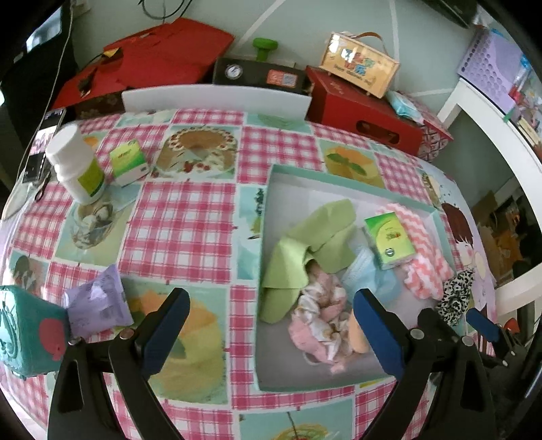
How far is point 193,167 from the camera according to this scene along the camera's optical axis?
0.25 m

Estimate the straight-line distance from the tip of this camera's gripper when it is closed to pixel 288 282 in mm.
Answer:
58

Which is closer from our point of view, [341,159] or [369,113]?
[341,159]

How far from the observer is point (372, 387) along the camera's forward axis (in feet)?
0.52

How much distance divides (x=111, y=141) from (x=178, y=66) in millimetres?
190

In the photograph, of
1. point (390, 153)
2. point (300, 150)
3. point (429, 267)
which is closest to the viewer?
point (429, 267)

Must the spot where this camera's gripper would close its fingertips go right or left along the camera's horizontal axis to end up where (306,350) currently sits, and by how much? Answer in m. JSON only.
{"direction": "right", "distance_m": 0.030}

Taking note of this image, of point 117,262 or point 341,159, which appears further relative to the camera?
point 341,159

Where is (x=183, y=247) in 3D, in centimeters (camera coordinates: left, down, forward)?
(8.9, 1.5, 20.1)

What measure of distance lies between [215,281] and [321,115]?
1.374 feet

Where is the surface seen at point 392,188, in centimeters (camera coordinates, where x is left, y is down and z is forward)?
(-21.5, -7.8, 31.5)

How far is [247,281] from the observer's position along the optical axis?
198mm

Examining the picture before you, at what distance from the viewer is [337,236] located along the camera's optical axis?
217 mm

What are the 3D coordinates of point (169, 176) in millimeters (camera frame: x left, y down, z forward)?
(130, -72, 240)

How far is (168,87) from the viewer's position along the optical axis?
303 mm

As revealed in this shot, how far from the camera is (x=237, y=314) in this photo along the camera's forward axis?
7.10 inches

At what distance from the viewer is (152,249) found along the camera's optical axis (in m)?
0.19

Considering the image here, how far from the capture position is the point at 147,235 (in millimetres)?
199

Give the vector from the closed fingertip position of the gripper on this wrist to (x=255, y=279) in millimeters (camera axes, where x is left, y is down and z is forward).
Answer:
(14, 11, 70)

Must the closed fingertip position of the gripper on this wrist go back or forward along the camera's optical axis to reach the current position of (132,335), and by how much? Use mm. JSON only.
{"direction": "back", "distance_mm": 66}

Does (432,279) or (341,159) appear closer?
(432,279)

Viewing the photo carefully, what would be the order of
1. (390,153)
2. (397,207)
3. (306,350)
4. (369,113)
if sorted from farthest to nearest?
(369,113), (390,153), (397,207), (306,350)

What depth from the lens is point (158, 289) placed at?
0.575 feet

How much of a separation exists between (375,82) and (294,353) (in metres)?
0.62

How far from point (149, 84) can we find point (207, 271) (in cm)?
40.8

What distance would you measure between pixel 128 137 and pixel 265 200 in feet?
0.87

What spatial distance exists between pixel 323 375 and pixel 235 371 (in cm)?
8.3
